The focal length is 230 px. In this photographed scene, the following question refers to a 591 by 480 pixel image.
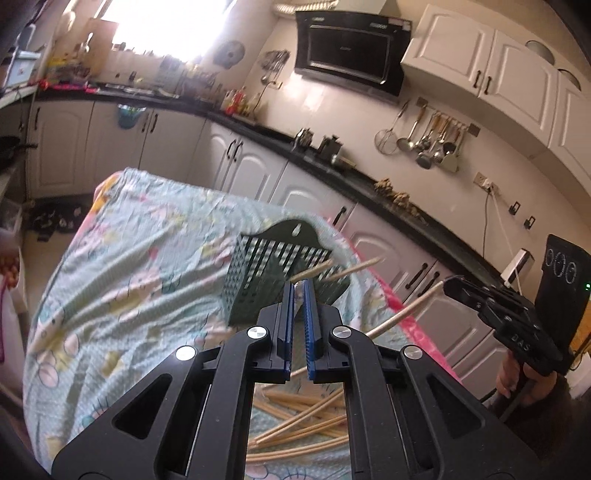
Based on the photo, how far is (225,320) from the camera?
317 millimetres

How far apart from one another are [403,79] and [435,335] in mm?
1361

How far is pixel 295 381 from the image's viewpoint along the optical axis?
274 millimetres

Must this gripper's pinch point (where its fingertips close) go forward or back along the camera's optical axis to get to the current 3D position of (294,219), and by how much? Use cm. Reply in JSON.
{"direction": "forward", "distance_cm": 20.9}

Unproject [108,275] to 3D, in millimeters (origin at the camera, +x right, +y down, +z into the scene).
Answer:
(-282, 61, 255)

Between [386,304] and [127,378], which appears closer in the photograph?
[127,378]

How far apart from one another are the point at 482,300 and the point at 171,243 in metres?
0.48

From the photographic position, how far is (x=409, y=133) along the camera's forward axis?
3.853ft

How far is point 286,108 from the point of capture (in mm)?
1654

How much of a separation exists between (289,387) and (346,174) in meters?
1.09

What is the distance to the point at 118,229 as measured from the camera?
0.35 m

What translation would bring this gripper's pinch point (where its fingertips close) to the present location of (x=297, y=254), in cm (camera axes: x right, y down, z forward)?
(0.5, -0.2, 24.8)

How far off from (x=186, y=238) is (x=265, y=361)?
0.43 meters

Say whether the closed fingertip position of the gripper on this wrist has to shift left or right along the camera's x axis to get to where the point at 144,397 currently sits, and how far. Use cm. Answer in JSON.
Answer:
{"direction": "left", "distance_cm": 4.5}

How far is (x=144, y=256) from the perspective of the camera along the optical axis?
1.086ft

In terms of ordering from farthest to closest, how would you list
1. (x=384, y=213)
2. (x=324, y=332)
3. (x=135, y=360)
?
(x=384, y=213)
(x=135, y=360)
(x=324, y=332)

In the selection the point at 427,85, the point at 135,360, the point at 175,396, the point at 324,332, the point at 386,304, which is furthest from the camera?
the point at 427,85

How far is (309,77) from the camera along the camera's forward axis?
4.937 feet

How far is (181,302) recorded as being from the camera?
0.30 meters

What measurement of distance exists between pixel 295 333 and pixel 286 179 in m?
0.86

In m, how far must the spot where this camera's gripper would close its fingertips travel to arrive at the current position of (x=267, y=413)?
0.20

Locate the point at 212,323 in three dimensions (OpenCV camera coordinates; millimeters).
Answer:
(-120, 129, 301)

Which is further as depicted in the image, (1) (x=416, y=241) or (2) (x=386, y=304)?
(1) (x=416, y=241)

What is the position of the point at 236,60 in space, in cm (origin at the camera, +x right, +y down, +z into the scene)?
(-54.8, -164.3, 161.7)

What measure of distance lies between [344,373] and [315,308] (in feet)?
0.11

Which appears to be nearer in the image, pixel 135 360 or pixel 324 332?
pixel 324 332

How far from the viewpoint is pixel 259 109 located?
1807 millimetres
